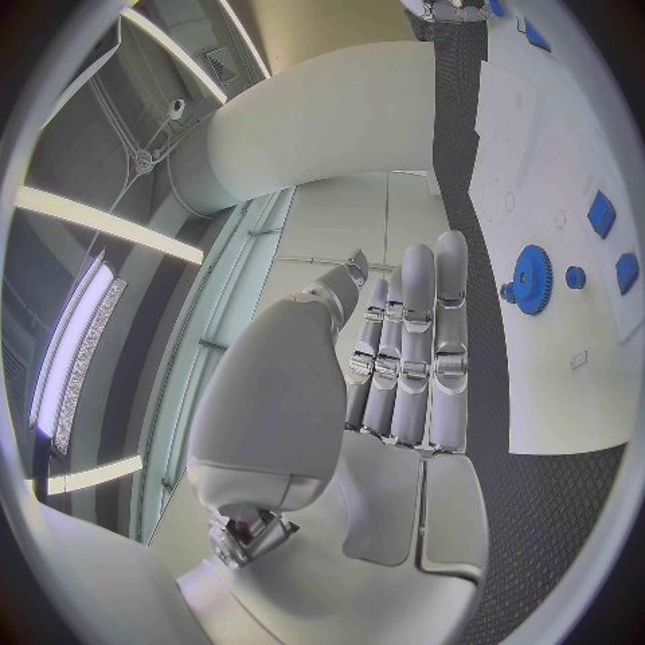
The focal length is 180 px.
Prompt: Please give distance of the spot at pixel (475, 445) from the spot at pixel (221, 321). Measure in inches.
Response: That's roughly 74.4 in.

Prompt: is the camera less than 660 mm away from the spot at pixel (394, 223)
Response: no

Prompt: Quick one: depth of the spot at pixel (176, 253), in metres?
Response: I'd estimate 1.050 m.

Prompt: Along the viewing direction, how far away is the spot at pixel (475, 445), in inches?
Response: Roughly 9.0 in from the viewpoint.

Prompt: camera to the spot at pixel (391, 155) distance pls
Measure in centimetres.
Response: Looks like 85.4 cm.

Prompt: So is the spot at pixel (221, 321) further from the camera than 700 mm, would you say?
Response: yes

